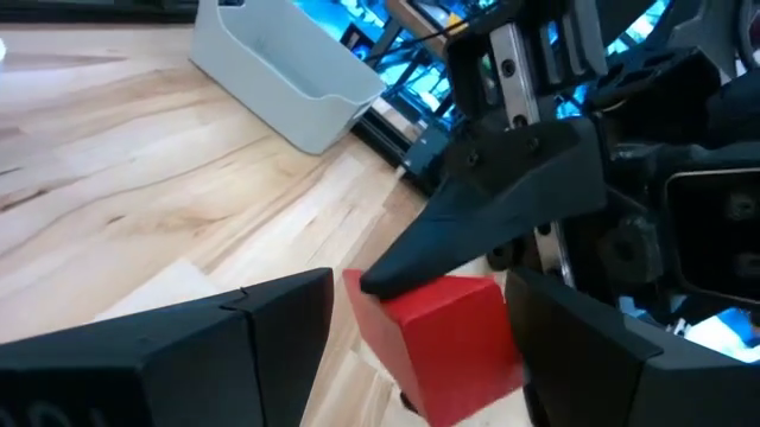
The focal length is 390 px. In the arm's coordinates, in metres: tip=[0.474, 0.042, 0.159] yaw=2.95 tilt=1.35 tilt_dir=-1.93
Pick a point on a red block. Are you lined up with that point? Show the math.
Red block: pixel (445, 338)
Where the gripper would land if it went straight down: (419, 284)
Gap right in the image ≈ 0.000 m
Gap up in the image ≈ -0.021 m
Image right, in the arm's axes = (cos(yaw), sin(yaw)) = (cos(2.95), sin(2.95)) = (-0.982, 0.190)
Image up, in the arm's axes = (-sin(yaw), cos(yaw)) = (-0.190, -0.982)
Move = gap right × image right + gap up × image up = 0.000 × (-0.982, 0.190) + (-0.021) × (-0.190, -0.982) = (0.004, 0.021) m
New position = tip + move = (0.474, 0.042) + (0.004, 0.021) = (0.478, 0.063) m
Distance to move = √(0.004² + 0.021²) = 0.021 m
Lined up (within 0.02 m)? 0.021 ≥ 0.02, so no
